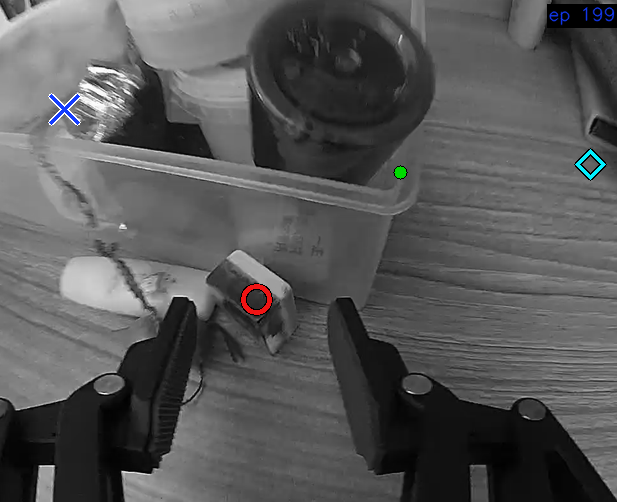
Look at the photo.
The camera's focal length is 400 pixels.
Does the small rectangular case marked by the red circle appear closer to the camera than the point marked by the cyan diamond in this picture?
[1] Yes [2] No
1
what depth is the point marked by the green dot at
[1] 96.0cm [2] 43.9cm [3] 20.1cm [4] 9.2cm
4
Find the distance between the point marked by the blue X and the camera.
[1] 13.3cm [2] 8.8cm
1
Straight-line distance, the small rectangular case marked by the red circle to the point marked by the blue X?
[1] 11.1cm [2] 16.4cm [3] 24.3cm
1
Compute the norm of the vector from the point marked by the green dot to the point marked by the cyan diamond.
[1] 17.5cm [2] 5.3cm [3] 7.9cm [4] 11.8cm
1
